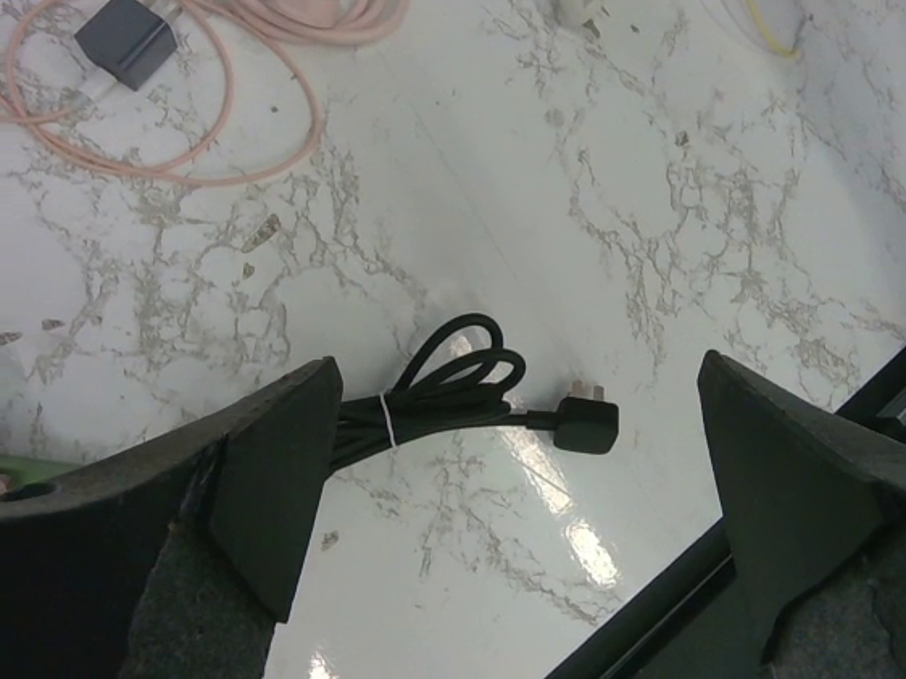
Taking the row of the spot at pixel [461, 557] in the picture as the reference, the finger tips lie above it.
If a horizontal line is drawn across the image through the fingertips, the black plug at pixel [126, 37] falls above it.
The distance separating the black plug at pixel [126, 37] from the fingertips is 287 millimetres.
